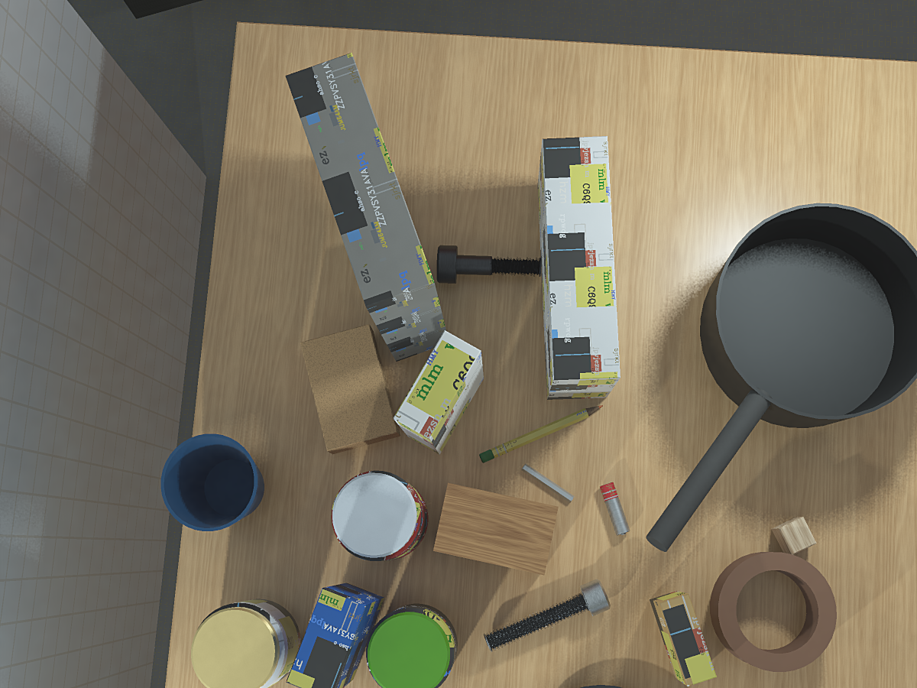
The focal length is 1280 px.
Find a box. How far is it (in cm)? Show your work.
Position in the image: (350, 389)
Edges: (335, 333), (364, 445)
Size in the image = sqrt((364 - 335)^2 + (445 - 333)^2) = 116 px
Physical size ≈ 11.3 cm
Distance from the camera = focal length * physical size / size in the image = 1280 * 11.3 / 116 = 124.7 cm
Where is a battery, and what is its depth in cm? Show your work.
Position in the image: (614, 508)
Edges: (606, 484), (623, 534)
Size in the image = sqrt((623 - 606)^2 + (534 - 484)^2) = 53 px
Physical size ≈ 5.0 cm
Distance from the camera = focal length * physical size / size in the image = 1280 * 5.0 / 53 = 120.8 cm
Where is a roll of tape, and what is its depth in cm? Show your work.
Position in the image: (811, 629)
Edges: (710, 611), (836, 611)
Size in the image = 836 - 710 = 126 px
Physical size ≈ 11.5 cm
Distance from the camera = focal length * physical size / size in the image = 1280 * 11.5 / 126 = 116.8 cm
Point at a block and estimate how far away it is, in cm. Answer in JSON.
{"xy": [794, 536], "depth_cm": 120.6}
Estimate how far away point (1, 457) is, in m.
1.258
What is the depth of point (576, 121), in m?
1.314
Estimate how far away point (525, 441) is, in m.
1.254
